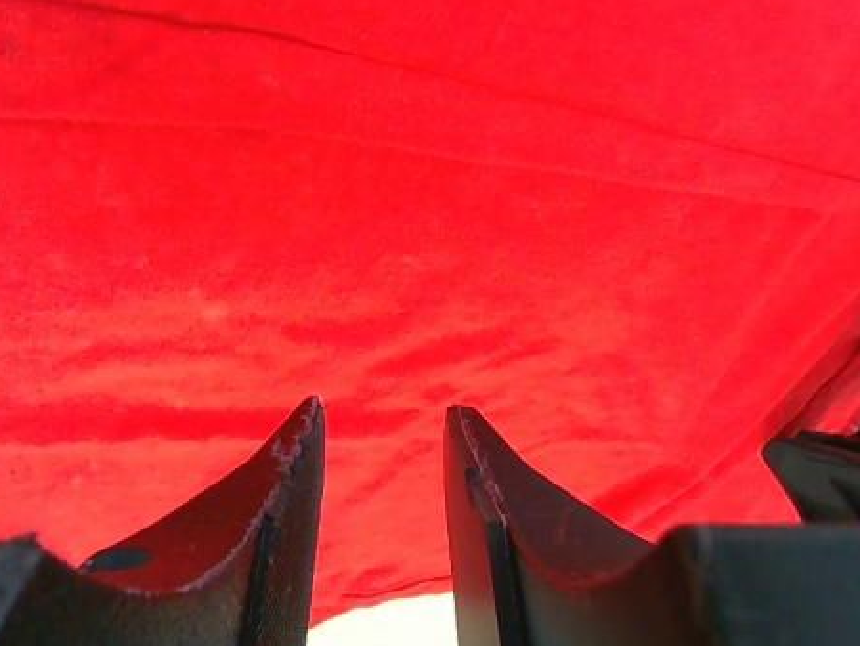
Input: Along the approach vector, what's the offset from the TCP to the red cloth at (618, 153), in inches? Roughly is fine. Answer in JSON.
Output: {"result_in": 3}
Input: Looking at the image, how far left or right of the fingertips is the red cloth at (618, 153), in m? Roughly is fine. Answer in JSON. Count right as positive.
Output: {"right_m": 0.06}
